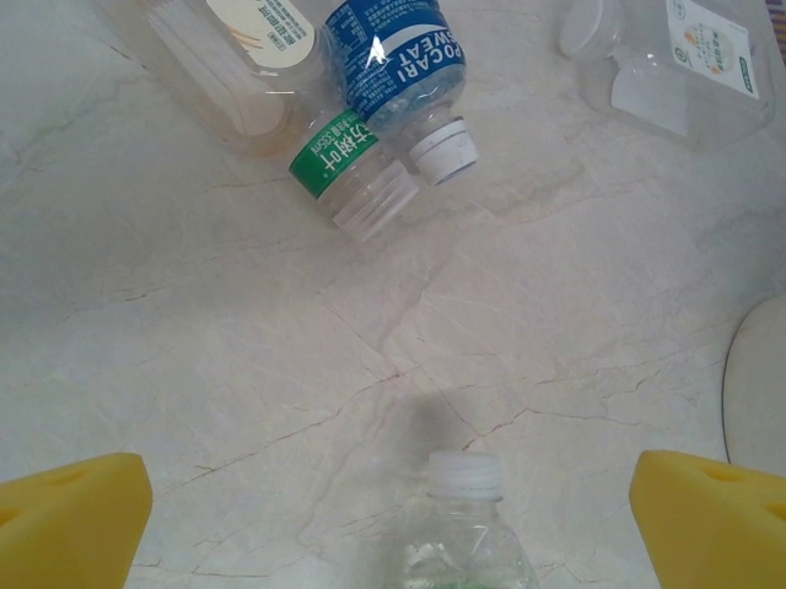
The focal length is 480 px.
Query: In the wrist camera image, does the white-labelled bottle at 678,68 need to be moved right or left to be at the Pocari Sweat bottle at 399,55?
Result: left
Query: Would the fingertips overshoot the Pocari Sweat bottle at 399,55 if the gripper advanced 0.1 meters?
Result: no
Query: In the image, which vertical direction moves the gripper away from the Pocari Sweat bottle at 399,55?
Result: down
